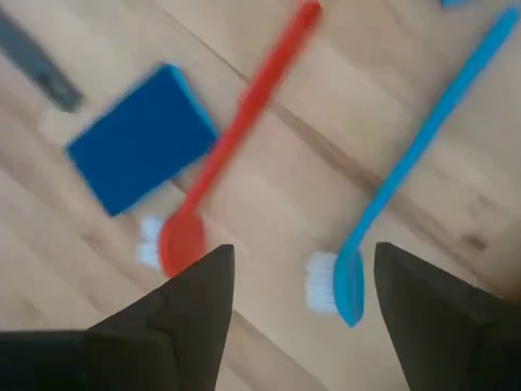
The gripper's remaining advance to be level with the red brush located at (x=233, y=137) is 13.2 centimeters.
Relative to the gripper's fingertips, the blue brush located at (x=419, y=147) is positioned 7.2 centimeters right, 1.3 centimeters up and 10.1 centimeters forward.
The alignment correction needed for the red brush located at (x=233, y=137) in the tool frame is 3.7 centimeters left and 1.2 centimeters up.
